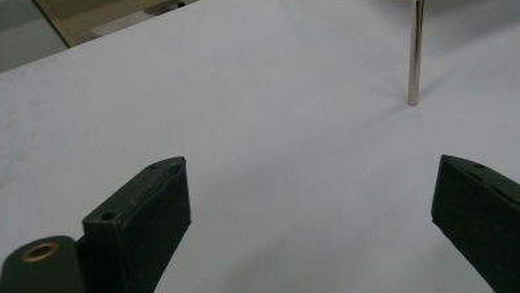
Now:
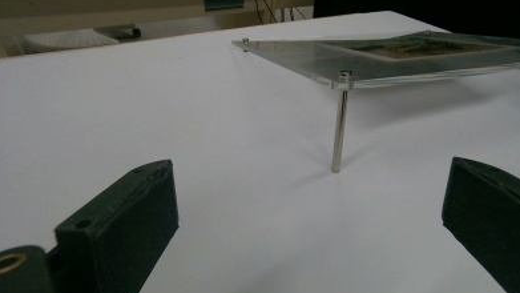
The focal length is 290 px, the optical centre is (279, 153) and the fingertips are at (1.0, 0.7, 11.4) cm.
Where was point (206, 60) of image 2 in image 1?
[253, 9]
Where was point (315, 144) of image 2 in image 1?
[386, 77]
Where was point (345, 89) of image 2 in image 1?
out of view
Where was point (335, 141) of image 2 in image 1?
[411, 69]
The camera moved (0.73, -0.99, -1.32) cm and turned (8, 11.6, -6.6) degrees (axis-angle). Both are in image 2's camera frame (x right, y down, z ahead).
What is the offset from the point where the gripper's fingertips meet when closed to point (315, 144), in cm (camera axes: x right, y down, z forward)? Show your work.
Same point in image 1: (386, 77)
Lens distortion: small
Corrected for the turn = (386, 77) rotated by (-8, -11.6, 6.6) degrees = (327, 130)
Parallax in y = 130 - 144 = -14 px
Pixels from centre = 130 - 153 = -23 px
Depth = (focal length * move down - pixels from centre * move ahead) / parallax = (290 * (-0.99) - (-23) * (-1.32)) / (-14) = (-287.1 - 30.36) / (-14) = -317.46 / (-14) = 22.7 cm
Right of the camera = (x - centre x) * depth / focal length = (315 - 279) * 22.7 / 290 = 2.8 cm
Down from the camera = (y - centre y) * depth / focal length = (144 - 153) * 22.7 / 290 = -0.7 cm
From the fingertips = (right, down, depth) - fingertips = (2.8, -0.7, 22.7) - (1.0, 0.7, 11.4) = (1.8, -1.4, 11.3) cm
If I closed now, would that point be between the fingertips? no
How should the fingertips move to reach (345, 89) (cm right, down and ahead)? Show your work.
Same point in image 1: out of view, so can't triangulate
Depth ≈ 17.4 cm
Right of the camera = (x - centre x) * depth / focal length = (345 - 279) * 17.4 / 290 = 4.0 cm
Down from the camera = (y - centre y) * depth / focal length = (89 - 153) * 17.4 / 290 = -3.8 cm
From the fingertips = (right, down, depth) - fingertips = (4.0, -3.8, 17.4) - (1.0, 0.7, 11.4) = (3.0, -4.5, 6.0) cm
If I closed now, would that point be between the fingertips? no
